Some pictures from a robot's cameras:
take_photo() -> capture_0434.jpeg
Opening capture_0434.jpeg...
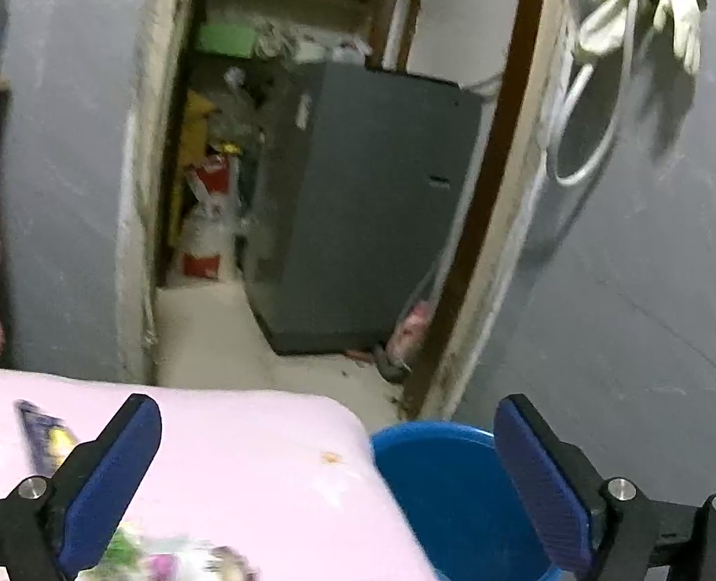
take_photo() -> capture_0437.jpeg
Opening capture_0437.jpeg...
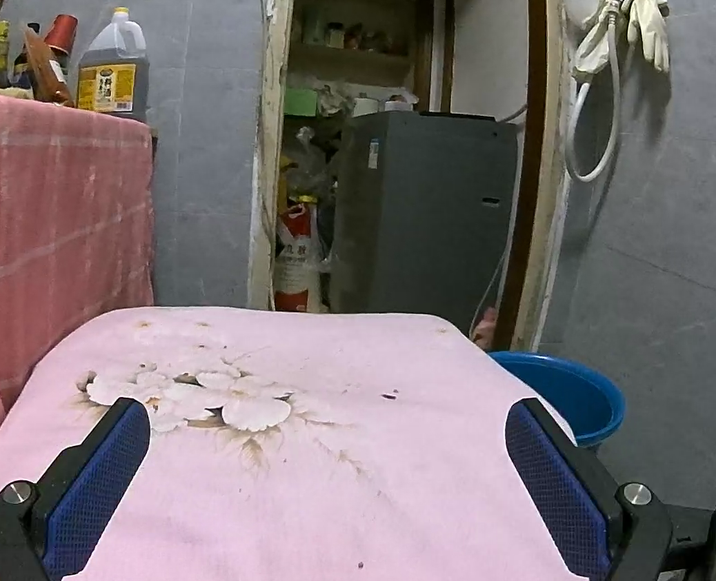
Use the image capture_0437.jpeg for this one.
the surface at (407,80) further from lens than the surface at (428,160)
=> Yes.
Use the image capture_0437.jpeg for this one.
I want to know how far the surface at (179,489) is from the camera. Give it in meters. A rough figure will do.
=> 0.21 m.
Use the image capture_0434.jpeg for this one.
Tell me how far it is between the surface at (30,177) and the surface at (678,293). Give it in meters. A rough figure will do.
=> 1.08 m.
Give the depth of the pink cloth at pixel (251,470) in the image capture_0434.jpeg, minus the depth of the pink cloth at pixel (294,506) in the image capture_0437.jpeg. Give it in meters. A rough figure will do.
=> 0.05 m.
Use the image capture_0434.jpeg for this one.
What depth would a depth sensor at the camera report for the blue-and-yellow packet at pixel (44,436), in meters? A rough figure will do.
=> 0.20 m.
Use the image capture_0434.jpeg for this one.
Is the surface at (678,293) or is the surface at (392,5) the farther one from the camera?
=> The surface at (392,5).
